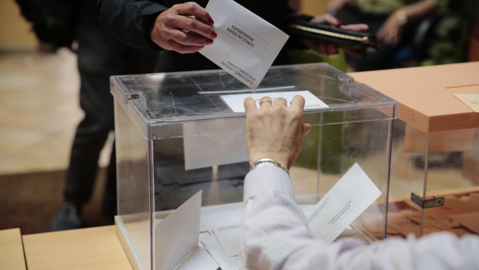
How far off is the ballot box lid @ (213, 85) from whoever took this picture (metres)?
1.84

